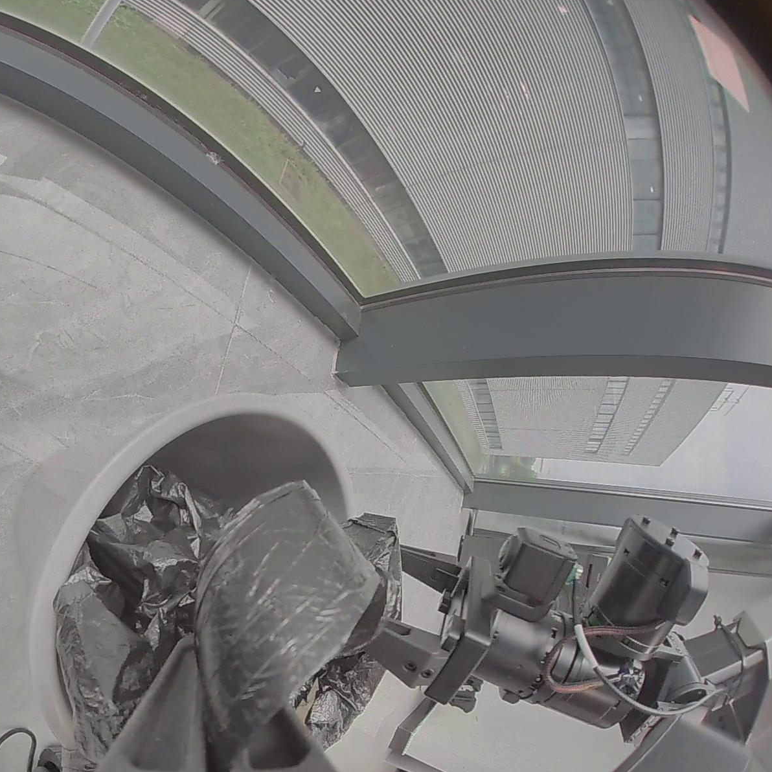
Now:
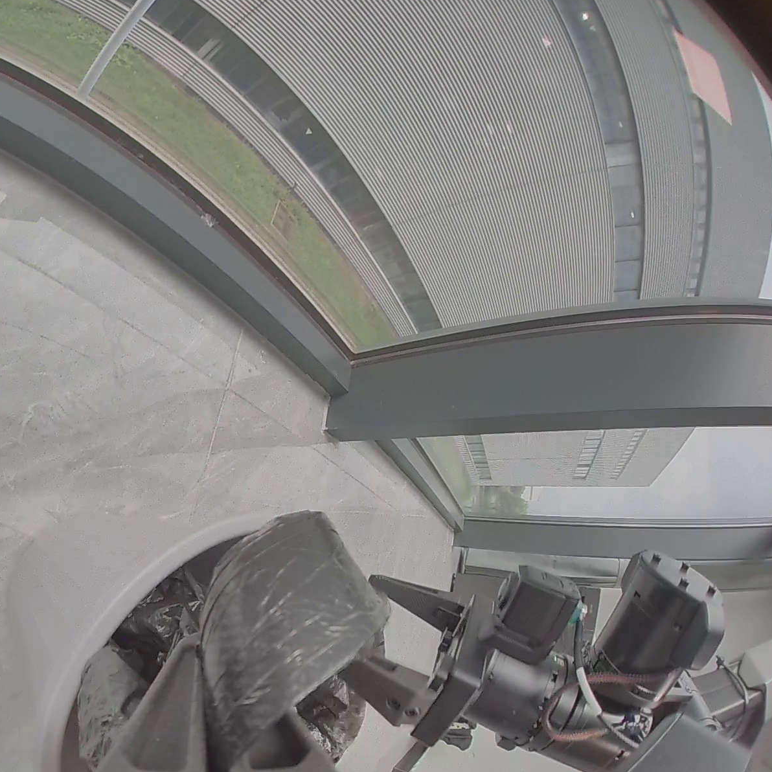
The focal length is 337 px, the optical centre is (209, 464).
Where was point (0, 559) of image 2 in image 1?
[8, 485]
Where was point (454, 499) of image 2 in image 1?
[465, 460]
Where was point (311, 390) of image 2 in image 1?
[321, 332]
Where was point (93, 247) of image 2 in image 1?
[99, 184]
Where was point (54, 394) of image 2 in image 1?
[61, 323]
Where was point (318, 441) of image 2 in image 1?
[328, 384]
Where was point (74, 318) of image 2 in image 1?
[80, 250]
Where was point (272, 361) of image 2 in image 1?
[281, 300]
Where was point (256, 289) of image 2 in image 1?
[263, 226]
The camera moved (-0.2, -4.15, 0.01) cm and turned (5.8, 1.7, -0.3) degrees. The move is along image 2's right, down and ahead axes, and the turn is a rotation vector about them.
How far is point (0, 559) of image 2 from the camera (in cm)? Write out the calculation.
Match in image 1: (8, 485)
Lens distortion: too large to triangulate
Depth by eye ≈ 28.2 cm
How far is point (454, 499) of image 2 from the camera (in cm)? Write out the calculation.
Match in image 1: (465, 460)
Lens distortion: too large to triangulate
Depth by eye ≈ 122.3 cm
